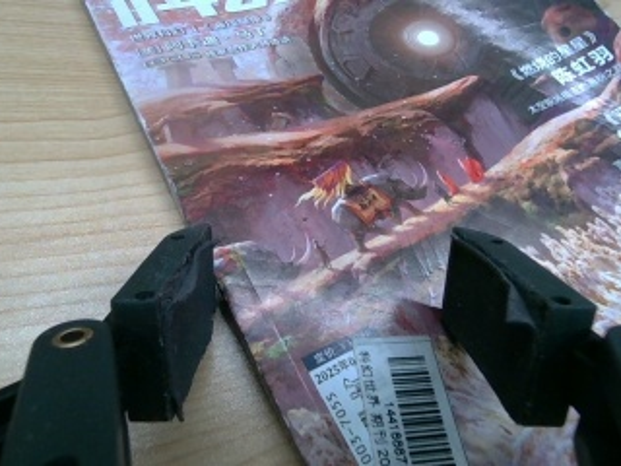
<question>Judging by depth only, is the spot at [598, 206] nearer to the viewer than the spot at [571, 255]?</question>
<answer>No.</answer>
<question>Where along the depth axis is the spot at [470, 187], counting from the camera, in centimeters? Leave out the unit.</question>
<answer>12.6</answer>
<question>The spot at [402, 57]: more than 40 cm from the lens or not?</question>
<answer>No.</answer>
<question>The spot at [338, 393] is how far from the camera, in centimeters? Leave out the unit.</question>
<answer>8.4</answer>
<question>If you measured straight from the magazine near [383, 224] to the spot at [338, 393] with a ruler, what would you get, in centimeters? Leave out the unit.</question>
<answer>4.5</answer>
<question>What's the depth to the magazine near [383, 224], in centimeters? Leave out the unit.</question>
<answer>11.0</answer>
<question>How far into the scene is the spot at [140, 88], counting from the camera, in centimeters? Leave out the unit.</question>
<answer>14.6</answer>
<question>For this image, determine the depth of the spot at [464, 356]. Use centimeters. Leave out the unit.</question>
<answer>9.3</answer>
